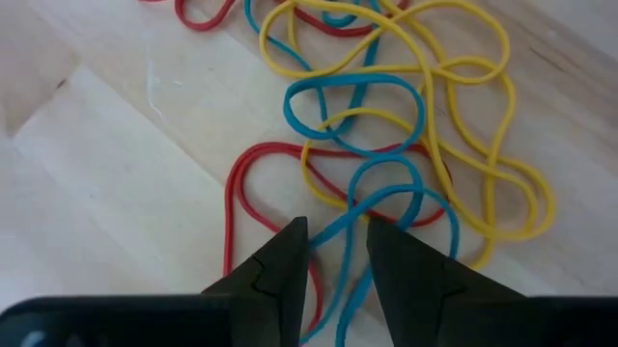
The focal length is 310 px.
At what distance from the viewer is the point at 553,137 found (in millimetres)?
107

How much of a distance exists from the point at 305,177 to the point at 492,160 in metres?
0.064

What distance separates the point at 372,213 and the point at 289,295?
51 millimetres

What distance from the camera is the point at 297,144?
0.114m

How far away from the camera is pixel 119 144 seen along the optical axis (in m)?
0.119

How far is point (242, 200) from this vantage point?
0.367 ft

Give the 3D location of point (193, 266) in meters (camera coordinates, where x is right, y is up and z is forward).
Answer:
(-0.043, -0.032, 0.112)

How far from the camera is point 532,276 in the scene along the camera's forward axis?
0.103m

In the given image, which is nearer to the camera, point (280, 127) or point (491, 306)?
point (491, 306)

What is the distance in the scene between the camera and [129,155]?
0.389ft

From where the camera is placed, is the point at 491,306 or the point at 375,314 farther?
the point at 375,314

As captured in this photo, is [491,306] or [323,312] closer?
[491,306]

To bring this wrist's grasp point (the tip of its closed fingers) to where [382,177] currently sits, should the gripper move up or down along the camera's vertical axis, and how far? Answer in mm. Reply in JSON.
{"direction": "up", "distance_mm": 19}

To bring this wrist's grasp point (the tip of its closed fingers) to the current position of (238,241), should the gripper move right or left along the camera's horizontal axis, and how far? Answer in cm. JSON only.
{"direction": "left", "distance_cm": 3.6}

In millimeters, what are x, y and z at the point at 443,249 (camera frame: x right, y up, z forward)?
(45, -25, 106)

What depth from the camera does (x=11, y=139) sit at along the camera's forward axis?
123 millimetres

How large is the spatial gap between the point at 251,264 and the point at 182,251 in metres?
0.055

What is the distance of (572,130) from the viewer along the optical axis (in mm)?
107

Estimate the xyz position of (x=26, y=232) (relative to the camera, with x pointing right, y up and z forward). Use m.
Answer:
(-0.109, -0.022, 0.119)

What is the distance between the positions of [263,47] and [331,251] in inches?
3.05

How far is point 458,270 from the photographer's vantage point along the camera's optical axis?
0.067m

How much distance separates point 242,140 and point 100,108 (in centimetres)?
5.9

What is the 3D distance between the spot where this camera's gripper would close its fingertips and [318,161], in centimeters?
2.6

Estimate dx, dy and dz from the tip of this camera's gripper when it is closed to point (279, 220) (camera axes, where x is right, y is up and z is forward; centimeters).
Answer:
(-2.2, 0.4, 0.2)

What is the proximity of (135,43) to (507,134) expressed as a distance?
14.4 centimetres
